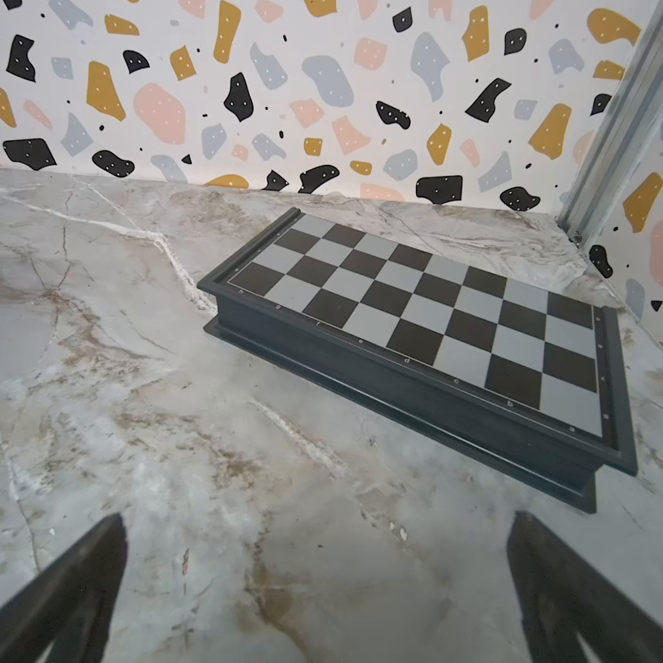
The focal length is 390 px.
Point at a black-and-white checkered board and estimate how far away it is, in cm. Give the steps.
Position in the image: (509, 337)
Edges: (264, 247), (600, 373)
Size in pixels = √((600 - 264)² + (373 - 247)²) = 359 px
Real size ≈ 22.0 cm
Distance = focal length · real size / size in pixels = 390 · 22.0 / 359 = 23.9 cm
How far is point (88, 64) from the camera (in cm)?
41.2
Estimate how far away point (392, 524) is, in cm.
18.4
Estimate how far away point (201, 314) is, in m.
0.282
